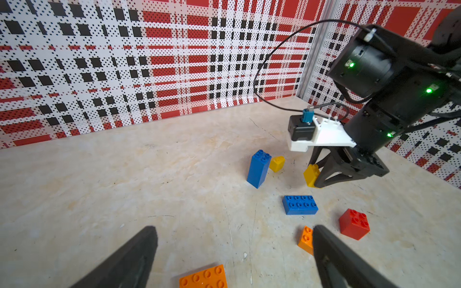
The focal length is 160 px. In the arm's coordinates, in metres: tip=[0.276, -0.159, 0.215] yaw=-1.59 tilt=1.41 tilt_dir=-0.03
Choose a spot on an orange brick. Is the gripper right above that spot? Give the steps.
Orange brick: pixel (210, 277)
Going straight down, the gripper lands: below the picture
Error right in the picture ≈ -0.015 m
Error up in the picture ≈ 0.032 m
Picture right, in the arm's axes = (cos(yaw), sin(yaw)) = (cos(-1.59), sin(-1.59)) = (-0.019, -1.000)
Picture up, in the arm's axes = (-sin(yaw), cos(yaw)) = (1.000, -0.019)
Move = error right · picture right + error up · picture up = -0.015 · (-0.019, -1.000) + 0.032 · (1.000, -0.019) = (0.032, 0.014) m
Goal = tip + move = (0.276, -0.159) + (0.032, 0.014) = (0.308, -0.145) m
Distance to move = √(0.032² + 0.014²) = 0.035 m
Lined up (within 0.02 m)? 0.035 ≥ 0.02, so no
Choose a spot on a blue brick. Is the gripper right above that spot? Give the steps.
Blue brick: pixel (300, 205)
Going straight down, the gripper lands: below the picture
Error right in the picture ≈ 0.154 m
Error up in the picture ≈ 0.149 m
Picture right, in the arm's axes = (cos(yaw), sin(yaw)) = (cos(-1.59), sin(-1.59)) = (-0.019, -1.000)
Picture up, in the arm's axes = (-sin(yaw), cos(yaw)) = (1.000, -0.019)
Move = error right · picture right + error up · picture up = 0.154 · (-0.019, -1.000) + 0.149 · (1.000, -0.019) = (0.146, -0.157) m
Goal = tip + move = (0.276, -0.159) + (0.146, -0.157) = (0.422, -0.316) m
Distance to move = √(0.146² + (-0.157)²) = 0.214 m
Lined up (within 0.02 m)? 0.214 ≥ 0.02, so no
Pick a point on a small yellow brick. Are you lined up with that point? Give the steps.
Small yellow brick: pixel (277, 162)
Going straight down, the gripper lands: below the picture
Error right in the picture ≈ 0.129 m
Error up in the picture ≈ 0.257 m
Picture right, in the arm's axes = (cos(yaw), sin(yaw)) = (cos(-1.59), sin(-1.59)) = (-0.019, -1.000)
Picture up, in the arm's axes = (-sin(yaw), cos(yaw)) = (1.000, -0.019)
Move = error right · picture right + error up · picture up = 0.129 · (-0.019, -1.000) + 0.257 · (1.000, -0.019) = (0.255, -0.134) m
Goal = tip + move = (0.276, -0.159) + (0.255, -0.134) = (0.531, -0.293) m
Distance to move = √(0.255² + (-0.134)²) = 0.288 m
Lined up (within 0.02 m)? 0.288 ≥ 0.02, so no
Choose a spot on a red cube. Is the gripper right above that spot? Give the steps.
Red cube: pixel (354, 226)
Going straight down, the gripper lands: below the picture
Error right in the picture ≈ 0.238 m
Error up in the picture ≈ 0.107 m
Picture right, in the arm's axes = (cos(yaw), sin(yaw)) = (cos(-1.59), sin(-1.59)) = (-0.019, -1.000)
Picture up, in the arm's axes = (-sin(yaw), cos(yaw)) = (1.000, -0.019)
Move = error right · picture right + error up · picture up = 0.238 · (-0.019, -1.000) + 0.107 · (1.000, -0.019) = (0.102, -0.240) m
Goal = tip + move = (0.276, -0.159) + (0.102, -0.240) = (0.378, -0.399) m
Distance to move = √(0.102² + (-0.240)²) = 0.261 m
Lined up (within 0.02 m)? 0.261 ≥ 0.02, so no
